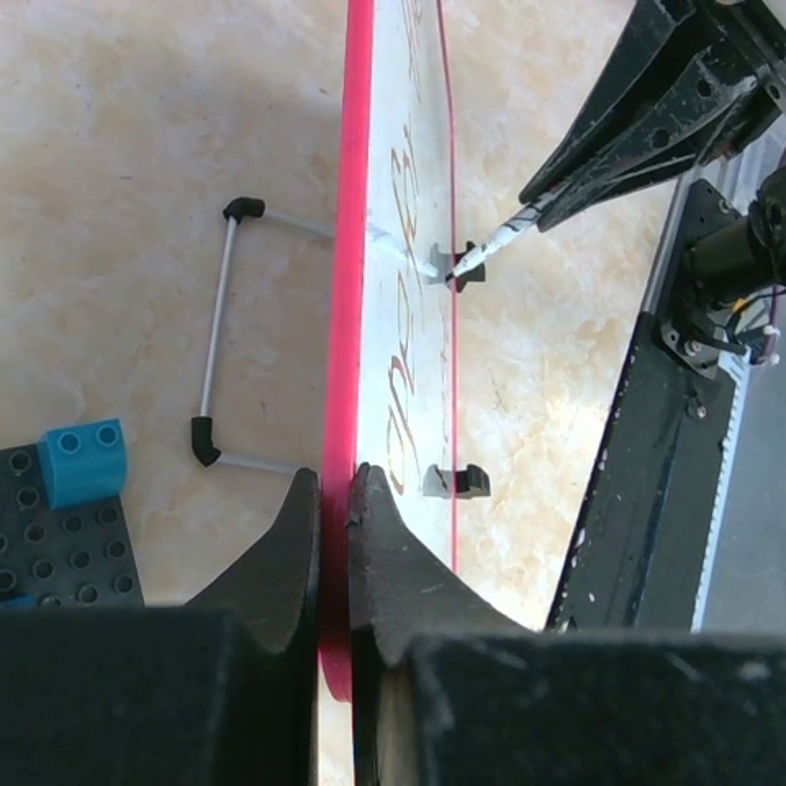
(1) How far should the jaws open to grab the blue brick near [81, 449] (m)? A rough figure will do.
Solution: I'd say 0.03 m.
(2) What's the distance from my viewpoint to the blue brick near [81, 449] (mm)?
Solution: Looks like 299 mm.
